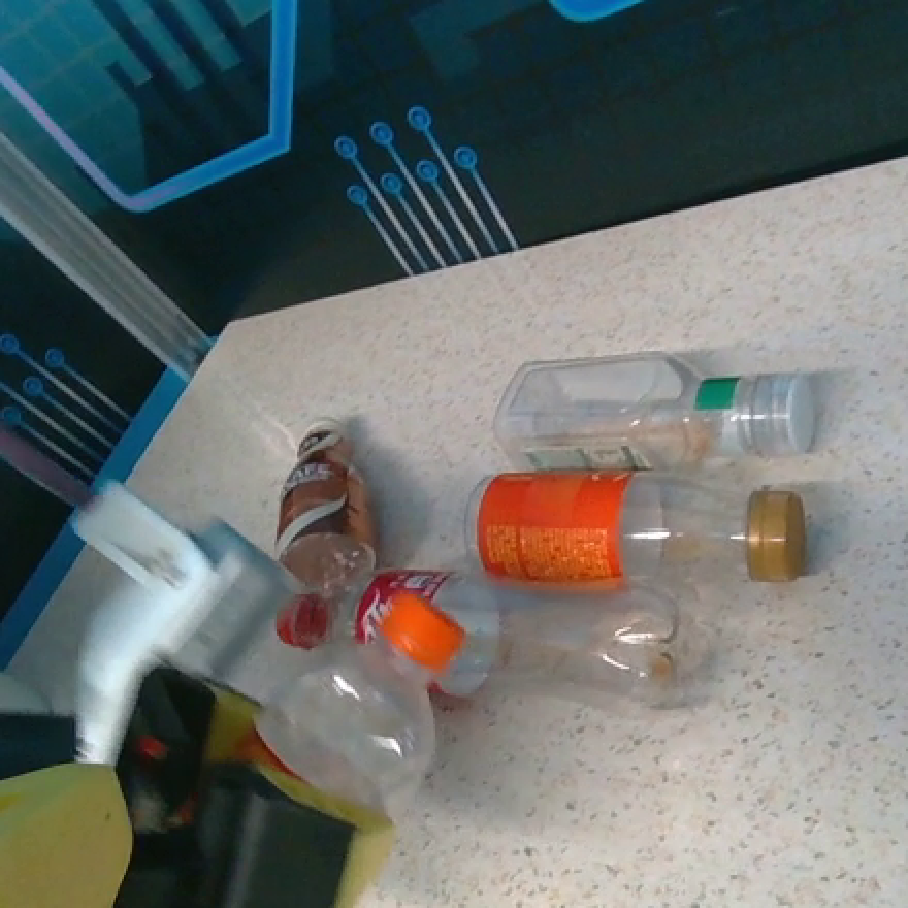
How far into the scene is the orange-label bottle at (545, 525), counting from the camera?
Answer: About 0.381 metres from the camera.
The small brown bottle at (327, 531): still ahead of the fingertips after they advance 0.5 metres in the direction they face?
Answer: No
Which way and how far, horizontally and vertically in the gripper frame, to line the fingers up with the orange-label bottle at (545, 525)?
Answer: Aligning the claw with the orange-label bottle at (545, 525) in the tool frame takes 0.014 metres right and 0.105 metres down.
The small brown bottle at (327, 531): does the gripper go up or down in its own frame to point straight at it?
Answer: In the end effector's frame, the vertical direction toward the small brown bottle at (327, 531) is down.
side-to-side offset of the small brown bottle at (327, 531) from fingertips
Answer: 0.107 metres left to line up with the small brown bottle at (327, 531).
